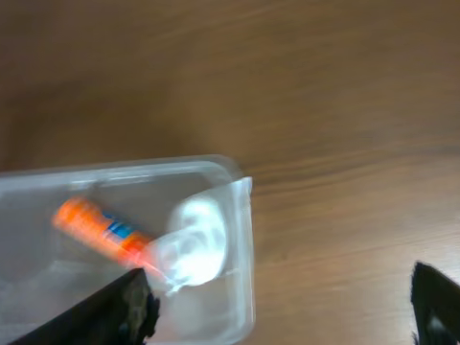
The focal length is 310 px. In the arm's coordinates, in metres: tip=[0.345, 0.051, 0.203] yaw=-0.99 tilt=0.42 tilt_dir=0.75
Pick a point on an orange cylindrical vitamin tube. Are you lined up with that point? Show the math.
Orange cylindrical vitamin tube: at (80, 218)
Going straight down, the gripper lands at: (285, 203)
Gap right in the picture ≈ -0.201 m
Gap up in the picture ≈ -0.018 m
Picture right, in the arm's axes = (cos(yaw), sin(yaw)) = (cos(-0.99), sin(-0.99)) = (0.549, -0.836)
Picture up, in the arm's axes = (-sin(yaw), cos(yaw)) = (0.836, 0.549)
Move = gap right · picture right + gap up · picture up = -0.201 · (0.549, -0.836) + (-0.018) · (0.836, 0.549) = (-0.125, 0.158) m
Target = tip + move = (0.345, 0.051) + (-0.125, 0.158) = (0.220, 0.209) m
Distance to move = √((-0.125)² + 0.158²) = 0.201 m
Lined up (within 0.02 m)? 0.201 ≥ 0.02, so no
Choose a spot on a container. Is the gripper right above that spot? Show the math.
Container: at (34, 271)
Going straight down, the gripper lands at: (285, 203)
Gap right in the picture ≈ -0.270 m
Gap up in the picture ≈ -0.079 m
Picture right, in the arm's axes = (cos(yaw), sin(yaw)) = (cos(-0.99), sin(-0.99)) = (0.549, -0.836)
Picture up, in the arm's axes = (-sin(yaw), cos(yaw)) = (0.836, 0.549)
Move = gap right · picture right + gap up · picture up = -0.270 · (0.549, -0.836) + (-0.079) · (0.836, 0.549) = (-0.214, 0.182) m
Target = tip + move = (0.345, 0.051) + (-0.214, 0.182) = (0.131, 0.233) m
Distance to move = √((-0.214)² + 0.182²) = 0.281 m
Lined up (within 0.02 m)? 0.281 ≥ 0.02, so no
